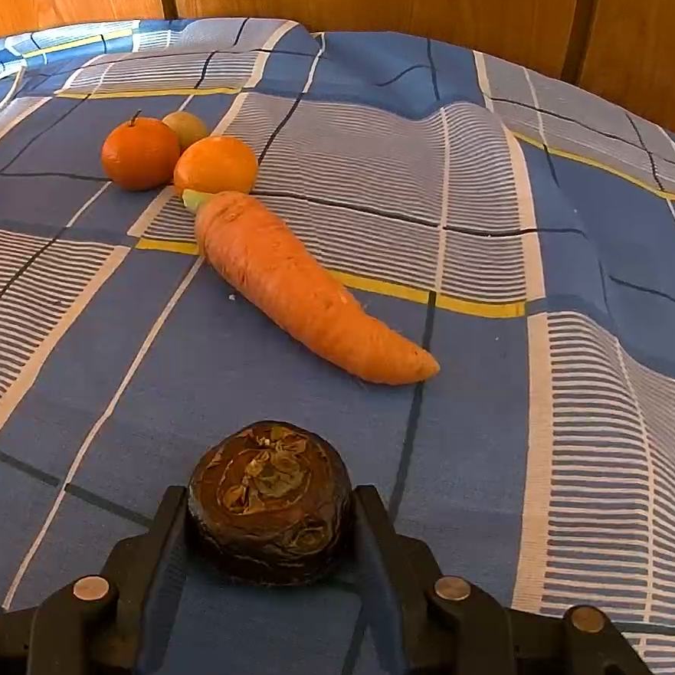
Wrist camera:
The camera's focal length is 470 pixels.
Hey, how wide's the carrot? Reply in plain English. From the image, the width of the carrot is estimated at 2.4 centimetres.
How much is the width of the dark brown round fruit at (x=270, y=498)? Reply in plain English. To fit around the dark brown round fruit at (x=270, y=498), the fingers should spread 3.9 centimetres.
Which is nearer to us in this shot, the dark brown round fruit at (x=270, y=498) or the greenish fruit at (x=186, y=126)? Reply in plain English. Comparing the dark brown round fruit at (x=270, y=498) and the greenish fruit at (x=186, y=126), the smaller distance from the camera belongs to the dark brown round fruit.
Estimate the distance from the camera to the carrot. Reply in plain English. Relative to the camera, the carrot sits at a depth of 14.9 centimetres.
